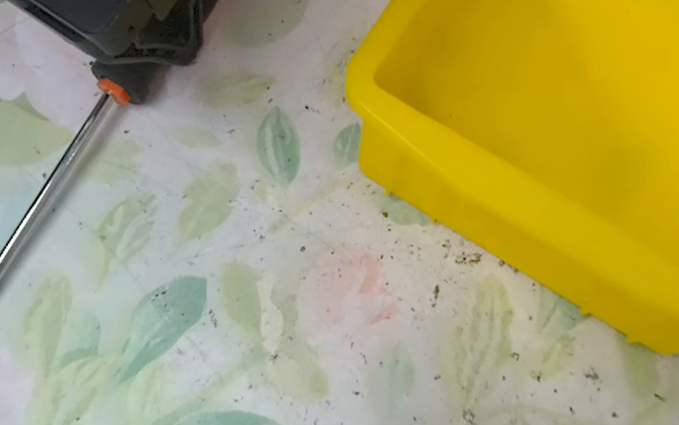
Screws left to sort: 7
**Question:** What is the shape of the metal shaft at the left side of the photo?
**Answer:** Long, thin and straight

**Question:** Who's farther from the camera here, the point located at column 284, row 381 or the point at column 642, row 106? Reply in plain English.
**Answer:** The point at column 642, row 106 is the more distant one.

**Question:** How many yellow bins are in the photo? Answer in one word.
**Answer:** One

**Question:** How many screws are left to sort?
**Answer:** 7 screws

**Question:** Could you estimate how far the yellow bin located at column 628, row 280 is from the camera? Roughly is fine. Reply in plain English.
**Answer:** Close to 19 centimeters.

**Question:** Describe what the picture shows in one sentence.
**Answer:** A yellow plastic bin sits on a pale, leaf-patterned surface scattered with dark specks, with a shiny metal rod and a dark object with an orange ring at the upper left.

